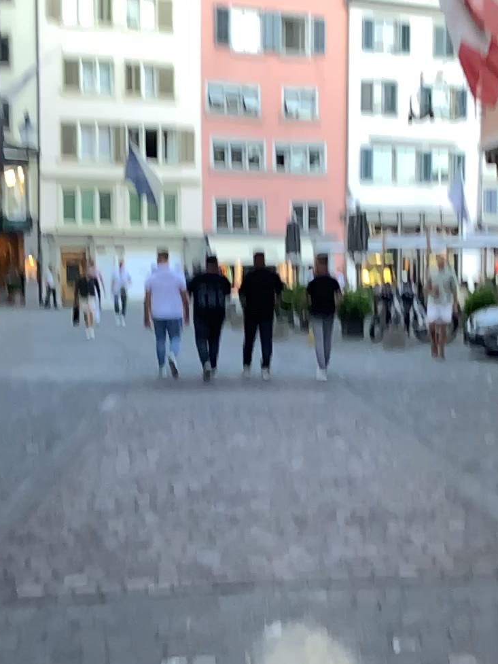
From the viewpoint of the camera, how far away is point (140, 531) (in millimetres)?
4708

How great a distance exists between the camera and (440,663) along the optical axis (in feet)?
11.1

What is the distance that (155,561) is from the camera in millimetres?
4344

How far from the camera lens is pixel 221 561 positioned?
4.31m

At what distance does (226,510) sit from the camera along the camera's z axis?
496 centimetres

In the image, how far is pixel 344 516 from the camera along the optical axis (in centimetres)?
485
